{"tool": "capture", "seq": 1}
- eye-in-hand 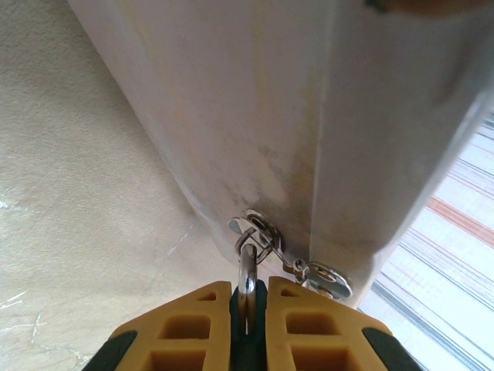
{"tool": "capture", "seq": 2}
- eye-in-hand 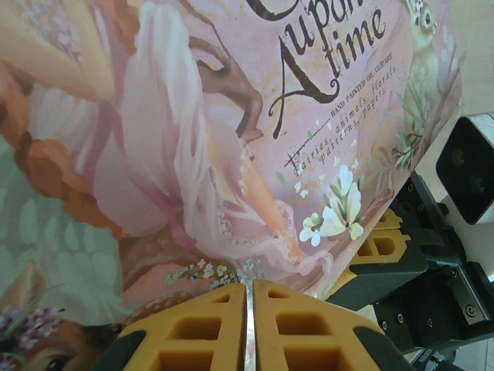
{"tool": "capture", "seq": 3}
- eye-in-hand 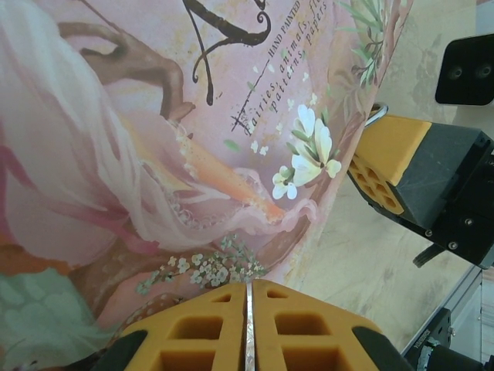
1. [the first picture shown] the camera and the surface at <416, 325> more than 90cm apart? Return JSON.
{"estimate": false}
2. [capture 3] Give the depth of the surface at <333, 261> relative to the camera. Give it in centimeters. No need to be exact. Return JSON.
{"estimate_cm": 27}
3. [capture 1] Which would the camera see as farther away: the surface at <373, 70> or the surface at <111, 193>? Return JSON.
{"estimate": "surface at <111, 193>"}
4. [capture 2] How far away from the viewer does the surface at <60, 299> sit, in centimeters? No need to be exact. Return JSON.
{"estimate_cm": 7}
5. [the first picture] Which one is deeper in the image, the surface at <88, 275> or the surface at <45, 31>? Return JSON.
{"estimate": "surface at <88, 275>"}
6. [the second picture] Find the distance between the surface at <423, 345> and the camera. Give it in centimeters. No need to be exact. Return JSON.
{"estimate_cm": 16}
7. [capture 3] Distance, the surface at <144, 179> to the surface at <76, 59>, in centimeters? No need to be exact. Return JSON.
{"estimate_cm": 3}
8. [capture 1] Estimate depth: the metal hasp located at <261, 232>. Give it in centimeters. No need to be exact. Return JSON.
{"estimate_cm": 9}
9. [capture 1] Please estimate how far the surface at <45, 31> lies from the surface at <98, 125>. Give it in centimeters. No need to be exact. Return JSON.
{"estimate_cm": 4}
